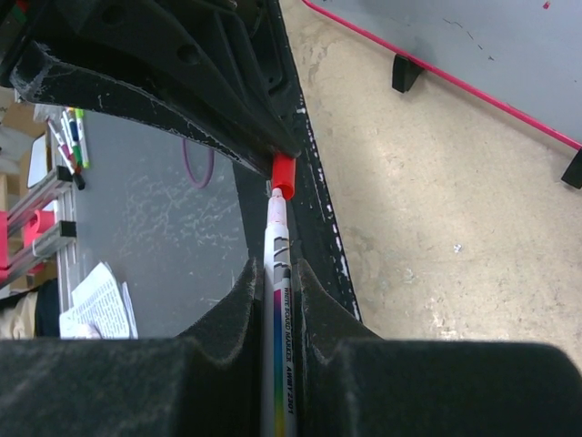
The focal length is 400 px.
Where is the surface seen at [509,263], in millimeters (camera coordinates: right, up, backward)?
(157, -32, -284)

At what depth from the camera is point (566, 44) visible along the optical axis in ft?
0.67

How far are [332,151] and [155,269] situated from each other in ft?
0.99

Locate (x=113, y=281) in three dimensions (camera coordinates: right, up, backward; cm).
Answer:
(-26.8, -9.5, -58.7)

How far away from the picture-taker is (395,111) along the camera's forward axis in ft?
1.15

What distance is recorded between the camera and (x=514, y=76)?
0.25 metres

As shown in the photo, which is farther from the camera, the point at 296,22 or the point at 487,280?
the point at 296,22

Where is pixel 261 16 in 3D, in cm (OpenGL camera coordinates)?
(-3.4, 22.7, -44.6)

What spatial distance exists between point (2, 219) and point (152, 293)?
0.56 meters

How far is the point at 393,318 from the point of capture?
1.090 ft

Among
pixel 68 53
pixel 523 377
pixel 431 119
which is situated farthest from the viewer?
pixel 431 119

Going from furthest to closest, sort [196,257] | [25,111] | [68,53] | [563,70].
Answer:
[25,111], [196,257], [563,70], [68,53]

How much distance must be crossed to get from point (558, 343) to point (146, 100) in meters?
0.29

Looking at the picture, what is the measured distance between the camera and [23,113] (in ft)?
6.93

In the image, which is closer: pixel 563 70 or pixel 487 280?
pixel 563 70

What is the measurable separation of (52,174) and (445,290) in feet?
2.37

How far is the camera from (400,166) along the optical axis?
0.34m

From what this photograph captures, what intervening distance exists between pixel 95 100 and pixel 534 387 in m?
0.16

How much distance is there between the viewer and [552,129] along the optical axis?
254mm

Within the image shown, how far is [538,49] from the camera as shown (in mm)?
218

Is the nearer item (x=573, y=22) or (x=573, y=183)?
(x=573, y=22)

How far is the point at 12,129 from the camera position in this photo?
2.24 m

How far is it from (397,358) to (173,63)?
0.480 feet
